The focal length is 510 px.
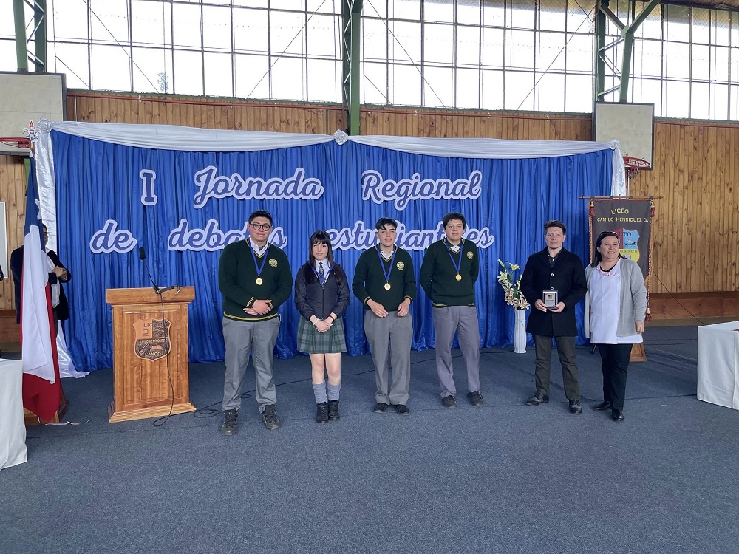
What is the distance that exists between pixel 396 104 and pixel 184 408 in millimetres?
5464

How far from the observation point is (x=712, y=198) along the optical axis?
8.35 meters

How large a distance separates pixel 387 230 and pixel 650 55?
24.0 feet

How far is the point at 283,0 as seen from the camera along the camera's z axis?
291 inches

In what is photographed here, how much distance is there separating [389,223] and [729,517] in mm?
2535

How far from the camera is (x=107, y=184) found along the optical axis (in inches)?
211

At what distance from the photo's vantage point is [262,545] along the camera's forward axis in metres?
2.08

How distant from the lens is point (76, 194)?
5266mm

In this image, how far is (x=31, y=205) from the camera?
3686mm

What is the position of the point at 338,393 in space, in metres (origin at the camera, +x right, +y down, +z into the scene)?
(-0.22, 0.85, 3.73)

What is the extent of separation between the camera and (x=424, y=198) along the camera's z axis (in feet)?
20.8

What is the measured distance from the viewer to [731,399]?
393 centimetres

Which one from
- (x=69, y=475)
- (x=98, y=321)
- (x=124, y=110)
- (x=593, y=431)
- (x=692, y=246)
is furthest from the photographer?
(x=692, y=246)

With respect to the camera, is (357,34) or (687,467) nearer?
(687,467)

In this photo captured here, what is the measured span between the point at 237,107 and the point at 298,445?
5.27 metres

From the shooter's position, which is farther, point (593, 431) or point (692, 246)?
point (692, 246)

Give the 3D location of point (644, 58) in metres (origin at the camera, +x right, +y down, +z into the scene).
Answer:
(4.54, -3.60, 8.43)

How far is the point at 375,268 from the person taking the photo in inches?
149

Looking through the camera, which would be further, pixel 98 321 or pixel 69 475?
pixel 98 321

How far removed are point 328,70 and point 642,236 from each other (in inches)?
191

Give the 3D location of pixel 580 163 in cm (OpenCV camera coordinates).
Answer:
(273, -147, 662)

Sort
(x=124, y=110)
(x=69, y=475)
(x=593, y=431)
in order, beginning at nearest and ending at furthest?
1. (x=69, y=475)
2. (x=593, y=431)
3. (x=124, y=110)

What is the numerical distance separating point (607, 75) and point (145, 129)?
7.00 m
